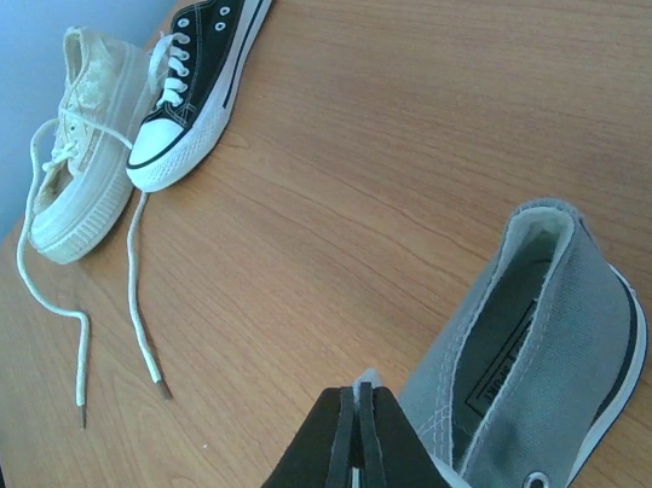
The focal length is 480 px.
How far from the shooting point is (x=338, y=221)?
29.2 cm

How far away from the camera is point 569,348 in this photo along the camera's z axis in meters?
0.143

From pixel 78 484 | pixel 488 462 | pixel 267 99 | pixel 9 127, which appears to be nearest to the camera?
pixel 488 462

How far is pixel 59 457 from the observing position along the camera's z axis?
1.153 feet

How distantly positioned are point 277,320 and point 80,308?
0.230 meters

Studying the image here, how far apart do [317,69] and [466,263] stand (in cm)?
21.5

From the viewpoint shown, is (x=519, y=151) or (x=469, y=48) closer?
(x=519, y=151)

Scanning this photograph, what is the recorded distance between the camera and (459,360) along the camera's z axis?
0.503 feet

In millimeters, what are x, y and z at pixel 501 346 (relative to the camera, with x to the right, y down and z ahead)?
(58, 34, 153)

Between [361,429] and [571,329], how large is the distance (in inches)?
3.77

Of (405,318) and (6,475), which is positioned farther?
(6,475)

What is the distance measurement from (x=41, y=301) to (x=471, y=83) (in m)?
0.393

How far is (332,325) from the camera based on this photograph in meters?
0.262

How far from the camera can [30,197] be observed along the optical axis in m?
0.429

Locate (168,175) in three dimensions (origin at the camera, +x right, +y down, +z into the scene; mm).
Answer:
(-126, -55, 388)

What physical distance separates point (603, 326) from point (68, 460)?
1.184 feet

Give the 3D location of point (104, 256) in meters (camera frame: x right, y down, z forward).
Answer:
(-0.199, 0.012, 0.436)

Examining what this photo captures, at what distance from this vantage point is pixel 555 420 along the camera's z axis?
143 millimetres

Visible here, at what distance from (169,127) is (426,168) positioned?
0.223m

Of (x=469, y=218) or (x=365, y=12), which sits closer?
(x=469, y=218)

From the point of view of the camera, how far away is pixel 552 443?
143 millimetres

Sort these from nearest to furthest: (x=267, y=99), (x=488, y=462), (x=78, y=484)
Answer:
(x=488, y=462) → (x=78, y=484) → (x=267, y=99)

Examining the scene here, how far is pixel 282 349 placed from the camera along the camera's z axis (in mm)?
276
